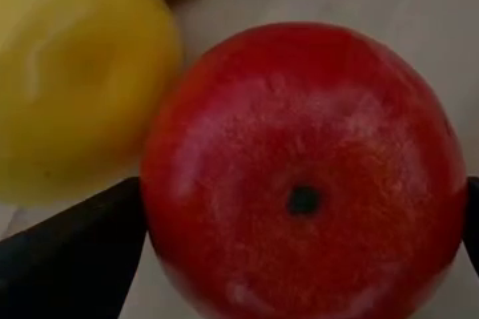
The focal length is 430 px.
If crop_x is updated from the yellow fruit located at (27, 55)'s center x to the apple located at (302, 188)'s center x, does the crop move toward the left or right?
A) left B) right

B) right

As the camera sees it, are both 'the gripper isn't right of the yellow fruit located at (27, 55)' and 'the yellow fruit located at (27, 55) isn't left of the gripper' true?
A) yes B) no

B) no

